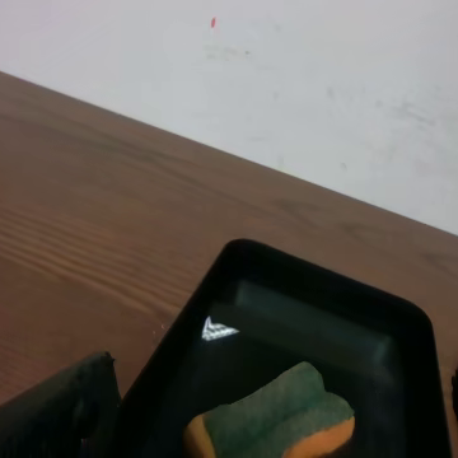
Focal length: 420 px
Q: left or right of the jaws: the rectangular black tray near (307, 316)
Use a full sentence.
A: To line up with the rectangular black tray near (307, 316), the gripper must shift right.
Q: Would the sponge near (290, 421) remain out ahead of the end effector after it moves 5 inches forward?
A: no
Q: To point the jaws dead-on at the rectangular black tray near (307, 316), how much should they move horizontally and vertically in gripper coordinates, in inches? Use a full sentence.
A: The in-plane displacement from the gripper axis to the rectangular black tray near (307, 316) amounts to 0.7 inches to the right and 6.3 inches down.
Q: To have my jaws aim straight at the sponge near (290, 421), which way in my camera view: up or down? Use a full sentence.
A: For pointing at the sponge near (290, 421), the required shift in the wrist image is down.
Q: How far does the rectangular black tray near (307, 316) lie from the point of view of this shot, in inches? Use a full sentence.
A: The image puts the rectangular black tray near (307, 316) at a depth of 14.5 inches.
